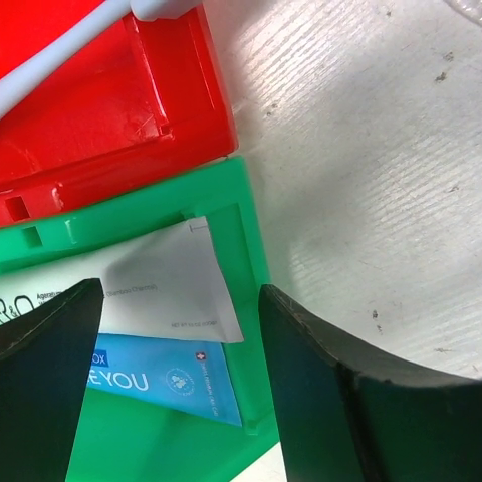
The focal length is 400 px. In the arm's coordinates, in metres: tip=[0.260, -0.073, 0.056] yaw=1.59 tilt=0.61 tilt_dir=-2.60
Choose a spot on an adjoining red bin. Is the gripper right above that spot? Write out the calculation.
Adjoining red bin: at (135, 112)
Going straight down, the gripper lands at: (178, 290)
Error right in the picture ≈ -0.035 m
Error up in the picture ≈ 0.062 m
Picture right, in the arm's axes = (cos(yaw), sin(yaw)) = (cos(1.59), sin(1.59)) = (-0.019, 1.000)
Picture up, in the arm's axes = (-sin(yaw), cos(yaw)) = (-1.000, -0.019)
Move = error right × picture right + error up × picture up = -0.035 × (-0.019, 1.000) + 0.062 × (-1.000, -0.019) = (-0.061, -0.036) m
Goal = tip + move = (0.260, -0.073) + (-0.061, -0.036) = (0.199, -0.109) m
Length of the move = √((-0.061)² + (-0.036)²) = 0.071 m
Lined up (within 0.02 m)? 0.071 ≥ 0.02, so no
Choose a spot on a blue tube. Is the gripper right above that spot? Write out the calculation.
Blue tube: at (175, 374)
Going straight down, the gripper lands at: (178, 290)
Error right in the picture ≈ -0.003 m
Error up in the picture ≈ -0.041 m
Picture right, in the arm's axes = (cos(yaw), sin(yaw)) = (cos(1.59), sin(1.59)) = (-0.019, 1.000)
Picture up, in the arm's axes = (-sin(yaw), cos(yaw)) = (-1.000, -0.019)
Move = error right × picture right + error up × picture up = -0.003 × (-0.019, 1.000) + (-0.041) × (-1.000, -0.019) = (0.041, -0.002) m
Goal = tip + move = (0.260, -0.073) + (0.041, -0.002) = (0.301, -0.075) m
Length of the move = √(0.041² + (-0.002)²) = 0.041 m
Lined up (within 0.02 m)? 0.041 ≥ 0.02, so no
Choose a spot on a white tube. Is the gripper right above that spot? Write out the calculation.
White tube: at (164, 283)
Going straight down, the gripper lands at: (178, 290)
Error right in the picture ≈ -0.005 m
Error up in the picture ≈ 0.003 m
Picture right, in the arm's axes = (cos(yaw), sin(yaw)) = (cos(1.59), sin(1.59)) = (-0.019, 1.000)
Picture up, in the arm's axes = (-sin(yaw), cos(yaw)) = (-1.000, -0.019)
Move = error right × picture right + error up × picture up = -0.005 × (-0.019, 1.000) + 0.003 × (-1.000, -0.019) = (-0.003, -0.005) m
Goal = tip + move = (0.260, -0.073) + (-0.003, -0.005) = (0.257, -0.078) m
Length of the move = √((-0.003)² + (-0.005)²) = 0.006 m
Lined up (within 0.02 m)? 0.006 < 0.02, so yes
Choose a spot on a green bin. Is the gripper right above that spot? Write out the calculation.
Green bin: at (130, 439)
Going straight down, the gripper lands at: (178, 290)
Error right in the picture ≈ -0.021 m
Error up in the picture ≈ -0.077 m
Picture right, in the arm's axes = (cos(yaw), sin(yaw)) = (cos(1.59), sin(1.59)) = (-0.019, 1.000)
Picture up, in the arm's axes = (-sin(yaw), cos(yaw)) = (-1.000, -0.019)
Move = error right × picture right + error up × picture up = -0.021 × (-0.019, 1.000) + (-0.077) × (-1.000, -0.019) = (0.077, -0.020) m
Goal = tip + move = (0.260, -0.073) + (0.077, -0.020) = (0.337, -0.093) m
Length of the move = √(0.077² + (-0.020)²) = 0.080 m
Lined up (within 0.02 m)? 0.080 ≥ 0.02, so no
